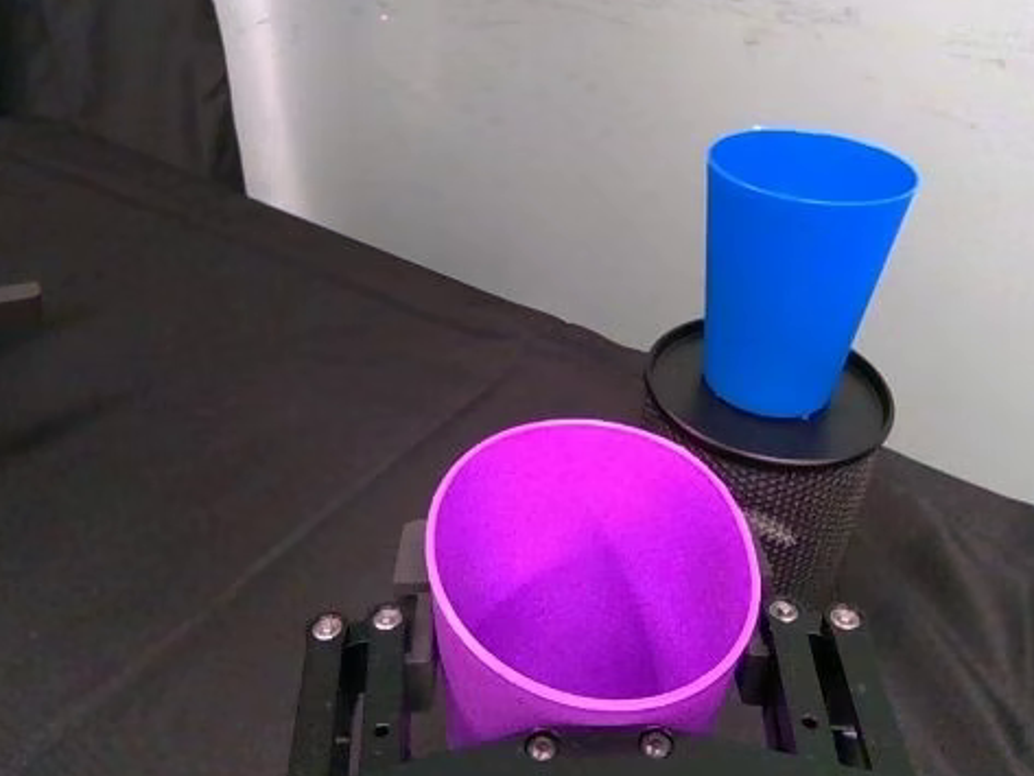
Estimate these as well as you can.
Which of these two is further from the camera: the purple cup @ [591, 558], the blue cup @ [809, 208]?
The blue cup is farther.
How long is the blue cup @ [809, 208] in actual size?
Around 0.095 meters, longest side.
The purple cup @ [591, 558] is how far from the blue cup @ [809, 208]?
Around 0.124 meters, point to point.
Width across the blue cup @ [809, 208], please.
roughly 0.051 meters
